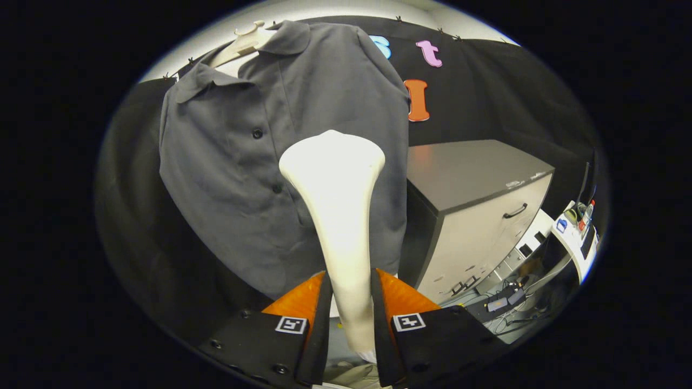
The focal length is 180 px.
**Question:** Tell me how far into the scene point (x=225, y=134) sits, measured from the camera. (in cm) Leave out the unit.
**Answer:** 19.9

**Question:** Depth to point (x=279, y=101), please. (in cm) Leave out the unit.
**Answer:** 20.0

**Question:** Estimate depth: the grey button-up shirt at pixel (x=243, y=162). (in cm) Leave out the unit.
**Answer:** 23.0

